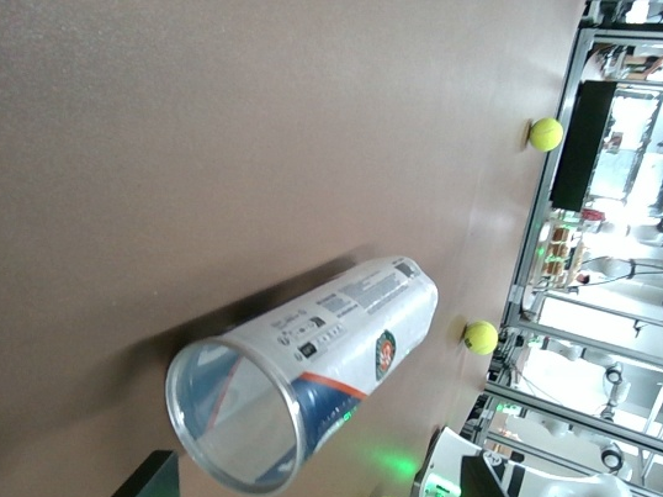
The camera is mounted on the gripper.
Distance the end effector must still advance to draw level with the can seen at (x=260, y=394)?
0.059 metres.
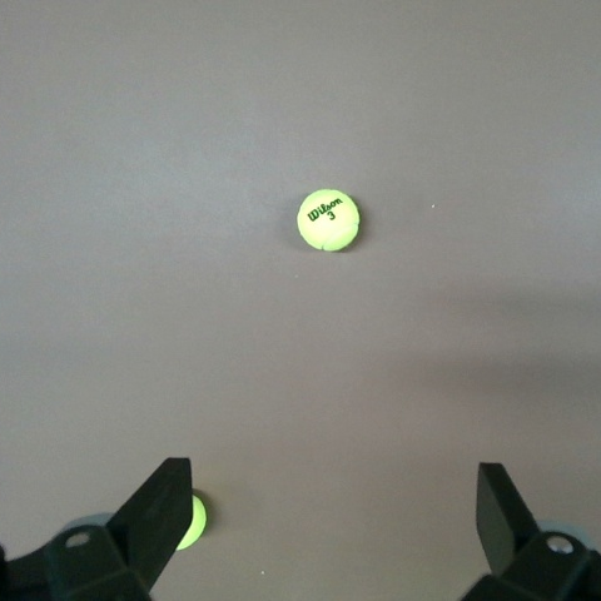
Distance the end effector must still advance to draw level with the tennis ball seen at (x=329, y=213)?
0.370 metres.
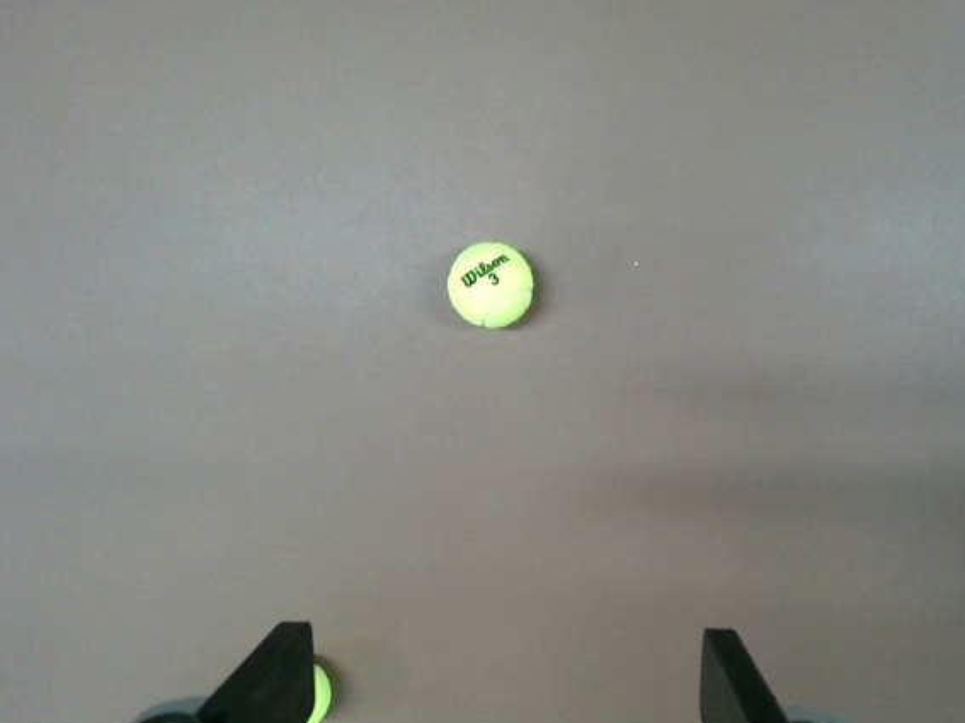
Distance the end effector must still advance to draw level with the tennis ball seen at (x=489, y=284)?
0.360 metres.
